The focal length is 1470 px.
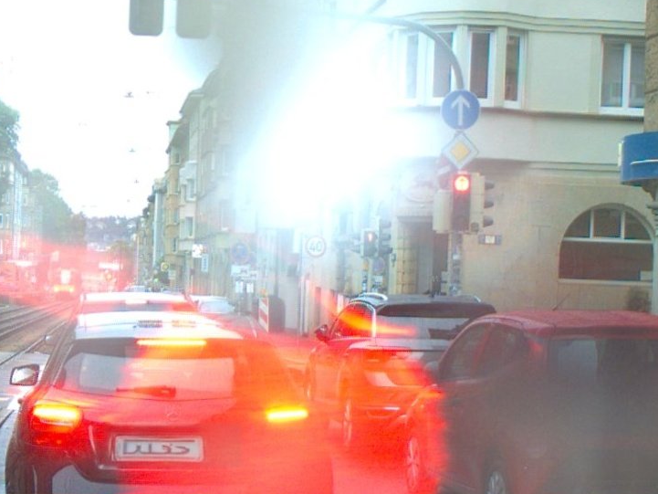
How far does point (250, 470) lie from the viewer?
7501mm

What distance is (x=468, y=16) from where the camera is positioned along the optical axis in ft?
114

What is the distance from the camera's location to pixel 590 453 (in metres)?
9.20

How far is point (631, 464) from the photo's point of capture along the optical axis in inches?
364

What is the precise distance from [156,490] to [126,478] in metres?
0.18

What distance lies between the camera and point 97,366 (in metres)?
7.54

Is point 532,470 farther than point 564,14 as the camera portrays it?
No

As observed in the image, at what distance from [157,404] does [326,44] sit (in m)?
42.3

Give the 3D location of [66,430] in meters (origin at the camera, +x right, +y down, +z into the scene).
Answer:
(-1.35, 0.90, 7.48)

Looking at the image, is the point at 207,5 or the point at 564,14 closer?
the point at 207,5

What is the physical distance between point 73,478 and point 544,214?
28.6 metres

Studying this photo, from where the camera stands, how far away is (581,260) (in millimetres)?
39669

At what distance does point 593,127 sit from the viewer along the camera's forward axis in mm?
35518

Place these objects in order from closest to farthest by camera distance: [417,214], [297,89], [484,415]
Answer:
[484,415]
[417,214]
[297,89]

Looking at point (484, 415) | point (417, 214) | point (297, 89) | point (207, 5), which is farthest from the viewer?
point (297, 89)

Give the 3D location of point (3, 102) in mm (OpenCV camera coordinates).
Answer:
(-17545, -7447, 78386)

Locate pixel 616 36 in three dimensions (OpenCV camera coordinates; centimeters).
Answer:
(669, -470, 3578)

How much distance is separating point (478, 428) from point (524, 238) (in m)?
25.4

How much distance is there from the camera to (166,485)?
745cm

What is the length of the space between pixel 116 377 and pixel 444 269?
3264cm

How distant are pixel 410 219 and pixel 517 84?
3881 millimetres

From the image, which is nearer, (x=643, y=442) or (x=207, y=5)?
(x=643, y=442)

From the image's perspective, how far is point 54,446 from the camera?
7.46m
